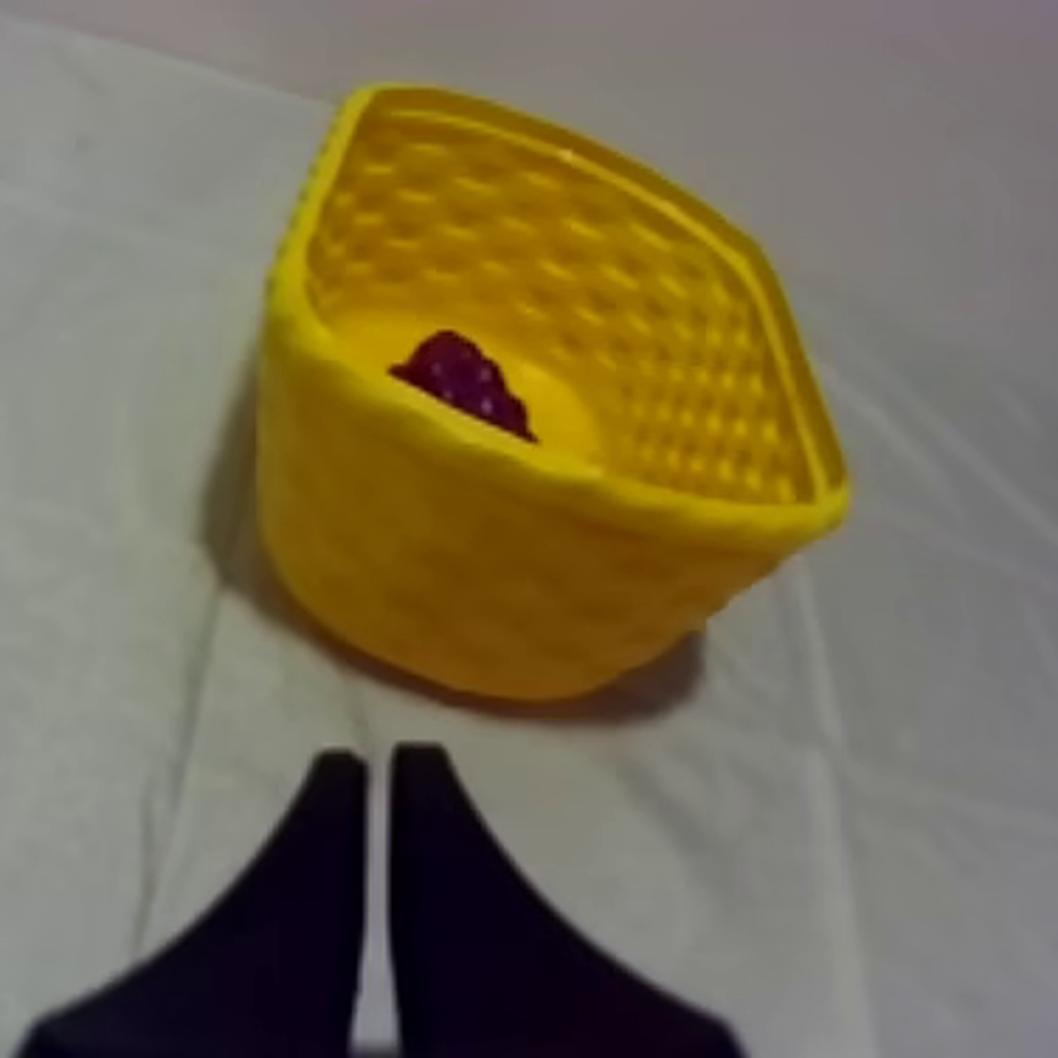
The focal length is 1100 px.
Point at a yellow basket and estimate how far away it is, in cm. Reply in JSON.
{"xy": [513, 564], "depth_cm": 28.8}
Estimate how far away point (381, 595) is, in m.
0.313
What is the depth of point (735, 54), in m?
0.582
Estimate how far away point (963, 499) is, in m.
0.554
